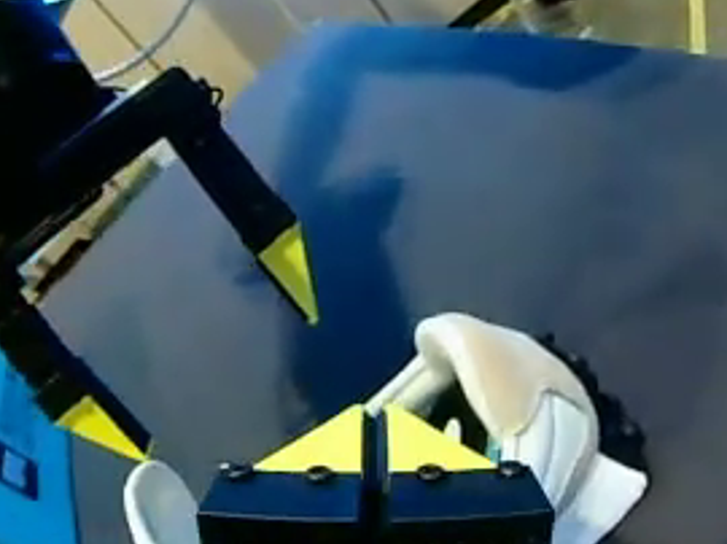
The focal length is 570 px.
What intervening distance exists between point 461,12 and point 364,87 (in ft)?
6.009

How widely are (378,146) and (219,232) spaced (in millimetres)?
220

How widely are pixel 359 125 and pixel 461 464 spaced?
1.797 ft

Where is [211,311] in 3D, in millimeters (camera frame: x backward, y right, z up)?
(-545, -148, -40)

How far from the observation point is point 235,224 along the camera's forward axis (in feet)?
0.702

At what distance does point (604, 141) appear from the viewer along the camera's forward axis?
36.3 centimetres

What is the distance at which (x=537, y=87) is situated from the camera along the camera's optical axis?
17.62 inches

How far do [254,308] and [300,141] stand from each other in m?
0.251

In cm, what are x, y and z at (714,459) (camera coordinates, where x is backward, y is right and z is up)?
(-20.7, 15.2, -8.8)

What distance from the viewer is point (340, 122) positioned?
63.2 centimetres

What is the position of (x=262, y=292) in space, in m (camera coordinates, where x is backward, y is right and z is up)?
(-0.510, -0.091, -0.019)

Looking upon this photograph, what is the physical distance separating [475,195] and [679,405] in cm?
22.9

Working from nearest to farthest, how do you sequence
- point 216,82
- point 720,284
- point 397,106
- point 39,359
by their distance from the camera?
point 39,359 → point 720,284 → point 397,106 → point 216,82

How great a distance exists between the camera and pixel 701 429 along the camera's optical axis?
220 mm

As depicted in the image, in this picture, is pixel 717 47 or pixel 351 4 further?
pixel 351 4

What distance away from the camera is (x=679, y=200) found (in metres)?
0.297

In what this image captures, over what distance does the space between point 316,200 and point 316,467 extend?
0.484 m

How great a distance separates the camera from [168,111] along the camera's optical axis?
0.645ft

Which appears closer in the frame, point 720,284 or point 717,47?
point 720,284

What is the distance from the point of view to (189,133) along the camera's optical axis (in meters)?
0.204

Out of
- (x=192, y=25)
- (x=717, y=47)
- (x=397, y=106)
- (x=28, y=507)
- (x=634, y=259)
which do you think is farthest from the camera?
(x=192, y=25)

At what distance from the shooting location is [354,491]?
7.8 cm

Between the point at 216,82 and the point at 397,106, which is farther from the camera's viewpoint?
the point at 216,82
